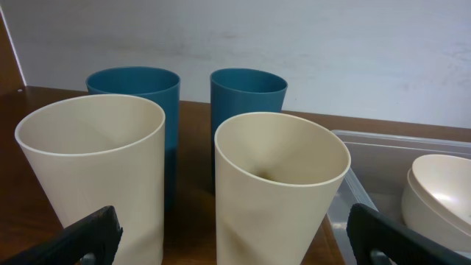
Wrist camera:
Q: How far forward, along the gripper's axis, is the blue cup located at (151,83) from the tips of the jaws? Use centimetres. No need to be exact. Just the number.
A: 21
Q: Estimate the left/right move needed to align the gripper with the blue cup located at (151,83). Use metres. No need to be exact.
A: 0.10 left
